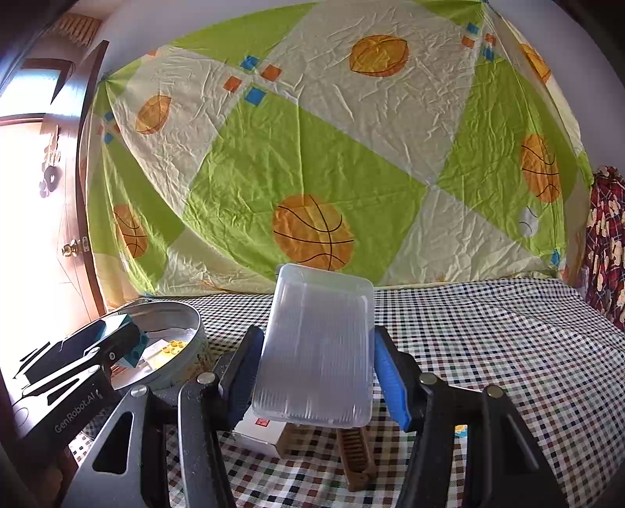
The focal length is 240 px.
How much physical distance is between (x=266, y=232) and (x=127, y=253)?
45.1 centimetres

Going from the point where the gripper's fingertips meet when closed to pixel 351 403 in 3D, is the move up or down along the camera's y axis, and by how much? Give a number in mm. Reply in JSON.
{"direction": "down", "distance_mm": 20}

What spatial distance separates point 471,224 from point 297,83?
44.8 cm

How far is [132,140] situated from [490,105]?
88.0 centimetres

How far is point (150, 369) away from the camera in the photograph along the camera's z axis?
0.846 ft

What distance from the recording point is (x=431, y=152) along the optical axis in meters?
0.377

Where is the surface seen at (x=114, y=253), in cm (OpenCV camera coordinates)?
(-63.5, -5.1, 56.2)

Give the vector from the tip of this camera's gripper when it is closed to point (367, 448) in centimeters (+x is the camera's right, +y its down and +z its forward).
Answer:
(3.9, 9.9, 1.3)

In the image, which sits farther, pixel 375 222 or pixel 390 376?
pixel 375 222

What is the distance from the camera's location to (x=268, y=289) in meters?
0.536

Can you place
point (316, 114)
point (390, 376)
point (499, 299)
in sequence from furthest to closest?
point (316, 114)
point (499, 299)
point (390, 376)

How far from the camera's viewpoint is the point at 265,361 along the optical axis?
9.5 cm

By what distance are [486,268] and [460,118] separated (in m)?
0.316

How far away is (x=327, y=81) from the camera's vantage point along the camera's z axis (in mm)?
364

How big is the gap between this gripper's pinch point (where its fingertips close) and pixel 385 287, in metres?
0.383

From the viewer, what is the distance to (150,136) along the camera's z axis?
435mm

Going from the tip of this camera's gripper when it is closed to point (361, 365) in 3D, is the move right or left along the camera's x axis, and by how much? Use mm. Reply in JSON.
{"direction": "right", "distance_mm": 19}

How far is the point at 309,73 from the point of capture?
1.188 feet

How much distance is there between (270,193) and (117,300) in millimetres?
645

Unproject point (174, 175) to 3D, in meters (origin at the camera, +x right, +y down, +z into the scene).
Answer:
(-0.329, -0.218, 0.458)

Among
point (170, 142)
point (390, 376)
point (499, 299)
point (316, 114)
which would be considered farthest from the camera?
point (170, 142)

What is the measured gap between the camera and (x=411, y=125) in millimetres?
368

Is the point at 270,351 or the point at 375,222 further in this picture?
the point at 375,222

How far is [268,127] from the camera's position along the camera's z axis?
15.98 inches

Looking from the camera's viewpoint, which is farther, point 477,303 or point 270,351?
point 477,303

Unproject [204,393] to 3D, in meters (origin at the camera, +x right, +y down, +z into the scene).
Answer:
(-0.036, 0.041, 0.065)

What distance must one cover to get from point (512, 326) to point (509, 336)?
0.033 meters
